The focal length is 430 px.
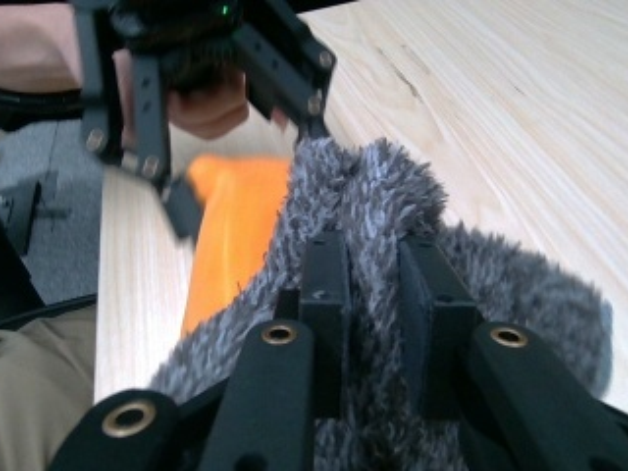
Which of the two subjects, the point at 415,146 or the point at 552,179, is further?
the point at 415,146

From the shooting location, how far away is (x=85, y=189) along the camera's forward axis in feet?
4.387

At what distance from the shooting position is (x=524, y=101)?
0.345 meters

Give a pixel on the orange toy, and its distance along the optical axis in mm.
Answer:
[230, 226], 133 mm

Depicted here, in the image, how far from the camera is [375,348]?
0.083m

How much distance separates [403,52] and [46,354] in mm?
404

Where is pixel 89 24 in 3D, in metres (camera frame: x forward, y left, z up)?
(0.166, 0.086, 0.081)

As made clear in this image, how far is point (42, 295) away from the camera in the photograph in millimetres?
1096

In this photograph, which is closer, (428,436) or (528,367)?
(528,367)

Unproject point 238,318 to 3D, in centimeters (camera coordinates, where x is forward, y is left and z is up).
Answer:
(9.0, 1.6, -1.7)

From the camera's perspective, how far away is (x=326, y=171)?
102 millimetres

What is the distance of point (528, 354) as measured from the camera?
6.1 centimetres

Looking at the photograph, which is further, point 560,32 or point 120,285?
point 560,32

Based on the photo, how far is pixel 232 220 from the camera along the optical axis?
0.133m

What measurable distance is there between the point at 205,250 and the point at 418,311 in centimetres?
8.9

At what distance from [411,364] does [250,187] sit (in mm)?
83

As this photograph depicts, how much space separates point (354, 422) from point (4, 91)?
289mm

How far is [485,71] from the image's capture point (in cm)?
37.7
